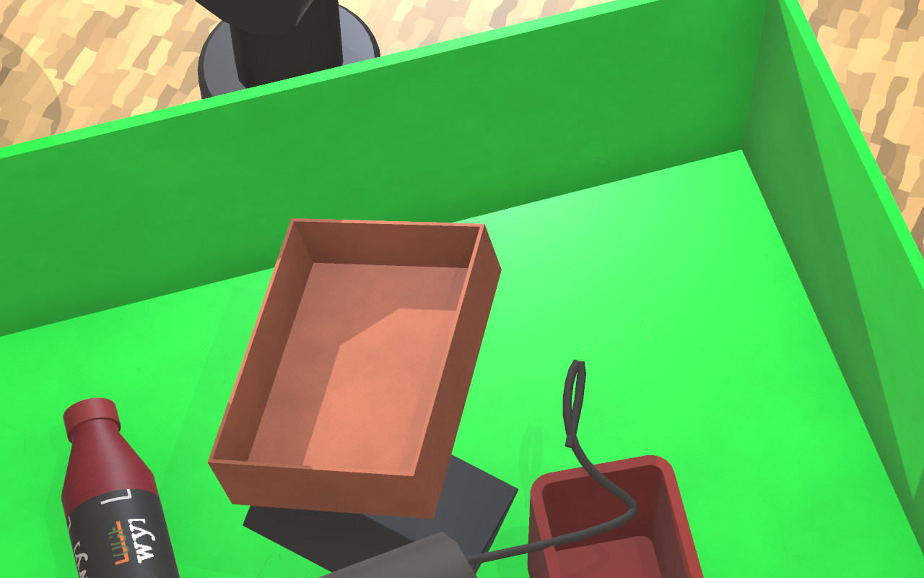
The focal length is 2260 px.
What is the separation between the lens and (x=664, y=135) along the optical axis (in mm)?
1353

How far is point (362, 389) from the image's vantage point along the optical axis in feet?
3.875

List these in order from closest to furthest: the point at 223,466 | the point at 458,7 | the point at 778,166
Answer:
the point at 223,466 < the point at 778,166 < the point at 458,7

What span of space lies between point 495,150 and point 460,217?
0.064 meters

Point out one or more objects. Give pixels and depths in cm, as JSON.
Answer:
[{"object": "tray", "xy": [358, 368], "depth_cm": 119.1}]

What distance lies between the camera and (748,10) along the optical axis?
1272mm

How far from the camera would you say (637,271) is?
1.344 metres

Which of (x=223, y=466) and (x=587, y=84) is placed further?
(x=587, y=84)

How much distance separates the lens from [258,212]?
4.249 feet

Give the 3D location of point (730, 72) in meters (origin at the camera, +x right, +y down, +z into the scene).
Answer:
(0.156, -0.126, 1.318)

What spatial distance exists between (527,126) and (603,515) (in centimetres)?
23.4

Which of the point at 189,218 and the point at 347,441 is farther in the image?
the point at 189,218

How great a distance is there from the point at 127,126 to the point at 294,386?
0.163 m

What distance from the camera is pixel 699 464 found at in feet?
4.185

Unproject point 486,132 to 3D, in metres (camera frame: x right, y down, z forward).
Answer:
(0.014, -0.089, 1.296)

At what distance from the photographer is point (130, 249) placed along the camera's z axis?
4.228 feet

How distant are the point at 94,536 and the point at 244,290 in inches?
7.94

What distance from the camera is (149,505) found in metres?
1.216
